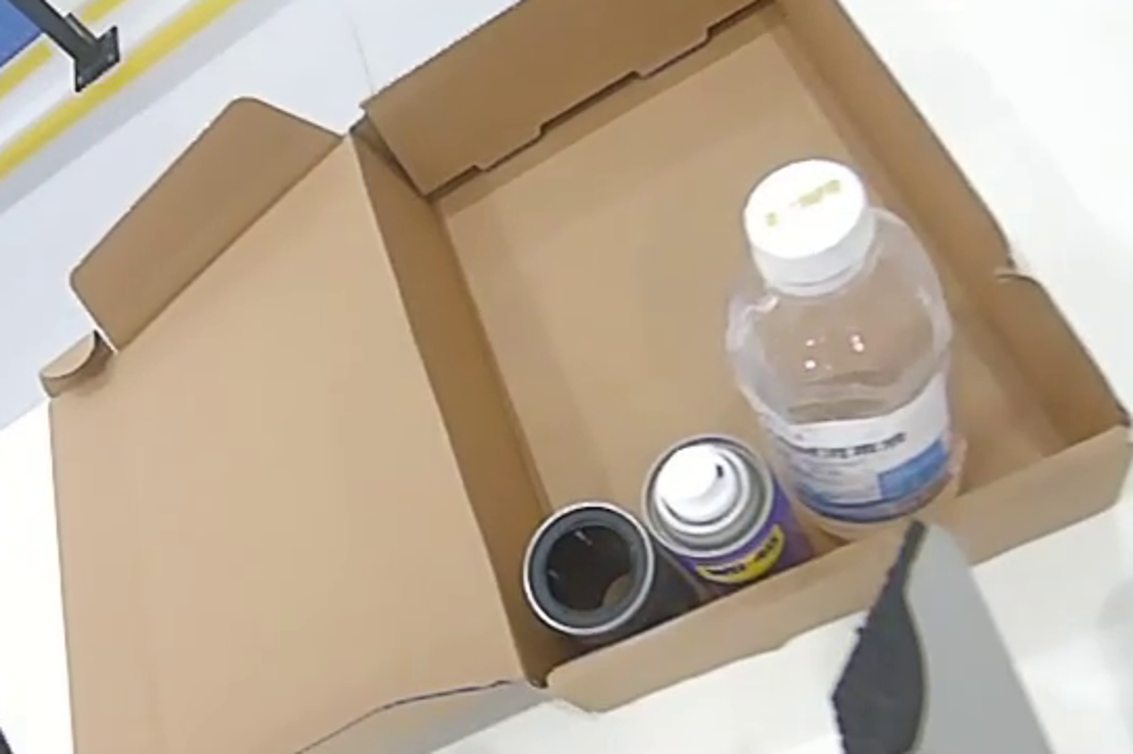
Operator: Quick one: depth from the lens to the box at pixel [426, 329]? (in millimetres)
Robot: around 466 millimetres
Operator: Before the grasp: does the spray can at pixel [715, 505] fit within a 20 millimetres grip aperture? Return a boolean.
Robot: false
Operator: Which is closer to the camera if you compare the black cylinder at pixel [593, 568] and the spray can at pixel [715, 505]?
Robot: the spray can
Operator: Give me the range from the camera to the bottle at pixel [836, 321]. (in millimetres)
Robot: around 269 millimetres
